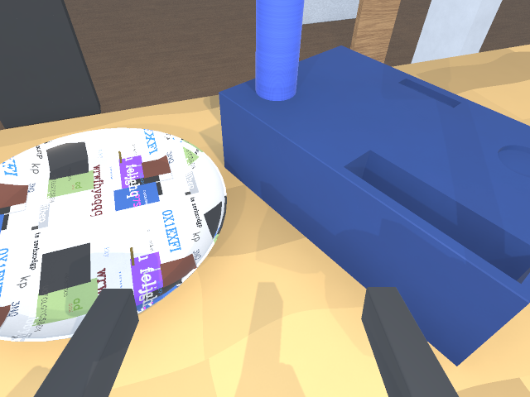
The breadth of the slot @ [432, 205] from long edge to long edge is 1 inch.
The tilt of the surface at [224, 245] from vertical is 90°.
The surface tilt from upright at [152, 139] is 47°.
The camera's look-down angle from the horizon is 46°.
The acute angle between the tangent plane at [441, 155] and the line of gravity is 90°.
